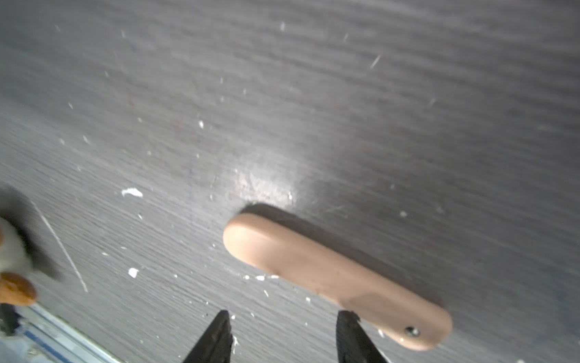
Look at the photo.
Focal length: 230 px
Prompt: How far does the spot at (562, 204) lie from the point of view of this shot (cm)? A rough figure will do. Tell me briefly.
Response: Along the camera's viewing axis, the spot at (562, 204) is 7 centimeters out.

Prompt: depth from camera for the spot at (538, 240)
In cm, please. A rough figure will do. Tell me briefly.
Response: The estimated depth of the spot at (538, 240) from the camera is 7 centimeters.

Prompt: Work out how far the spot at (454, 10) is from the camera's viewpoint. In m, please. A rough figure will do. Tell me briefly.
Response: The distance from the camera to the spot at (454, 10) is 0.06 meters.

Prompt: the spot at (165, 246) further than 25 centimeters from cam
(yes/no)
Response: No

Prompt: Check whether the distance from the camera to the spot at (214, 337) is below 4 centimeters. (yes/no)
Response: No

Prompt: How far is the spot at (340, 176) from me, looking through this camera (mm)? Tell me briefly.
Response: The camera is separated from the spot at (340, 176) by 90 millimeters.

